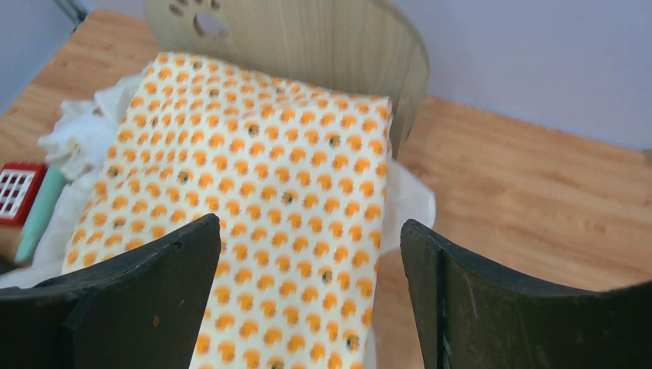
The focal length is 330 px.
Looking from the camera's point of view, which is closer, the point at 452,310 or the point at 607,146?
the point at 452,310

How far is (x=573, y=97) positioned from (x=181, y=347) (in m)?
0.59

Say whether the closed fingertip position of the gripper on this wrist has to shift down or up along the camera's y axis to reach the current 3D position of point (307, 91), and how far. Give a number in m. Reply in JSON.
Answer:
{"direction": "up", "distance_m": 0.125}

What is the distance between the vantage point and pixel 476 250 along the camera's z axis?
0.47 m

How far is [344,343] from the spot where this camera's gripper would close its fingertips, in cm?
16.7

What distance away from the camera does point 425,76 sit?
0.40 meters

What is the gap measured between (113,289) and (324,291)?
245 millimetres

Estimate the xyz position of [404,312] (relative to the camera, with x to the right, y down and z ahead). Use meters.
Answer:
(0.110, 0.176, 0.445)

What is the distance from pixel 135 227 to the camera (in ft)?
1.08

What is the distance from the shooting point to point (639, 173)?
510mm

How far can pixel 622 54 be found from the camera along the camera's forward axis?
0.40 m

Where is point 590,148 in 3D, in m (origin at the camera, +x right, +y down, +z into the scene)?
(0.436, -0.055, 0.530)

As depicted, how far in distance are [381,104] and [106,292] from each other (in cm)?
31.5

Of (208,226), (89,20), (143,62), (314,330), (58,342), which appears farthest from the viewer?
(89,20)

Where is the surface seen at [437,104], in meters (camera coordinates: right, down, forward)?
(0.201, -0.135, 0.574)

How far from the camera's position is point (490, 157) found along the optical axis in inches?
20.89

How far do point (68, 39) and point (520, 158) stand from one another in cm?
88.6

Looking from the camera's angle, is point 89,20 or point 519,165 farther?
point 89,20

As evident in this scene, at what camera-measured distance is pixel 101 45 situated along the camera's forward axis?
0.66m

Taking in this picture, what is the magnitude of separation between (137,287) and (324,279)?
236 mm

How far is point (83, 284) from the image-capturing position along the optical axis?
0.07 metres

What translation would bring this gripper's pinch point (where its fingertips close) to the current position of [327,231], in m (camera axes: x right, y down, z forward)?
(0.010, 0.029, 0.169)

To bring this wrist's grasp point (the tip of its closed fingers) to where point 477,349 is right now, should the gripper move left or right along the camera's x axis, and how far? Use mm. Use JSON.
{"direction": "right", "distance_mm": 40}

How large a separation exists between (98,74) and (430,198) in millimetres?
653

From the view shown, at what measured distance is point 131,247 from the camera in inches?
12.33

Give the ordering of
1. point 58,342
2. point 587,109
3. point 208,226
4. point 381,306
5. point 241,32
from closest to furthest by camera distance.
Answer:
point 58,342
point 208,226
point 241,32
point 381,306
point 587,109

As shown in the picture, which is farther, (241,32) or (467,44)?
(467,44)
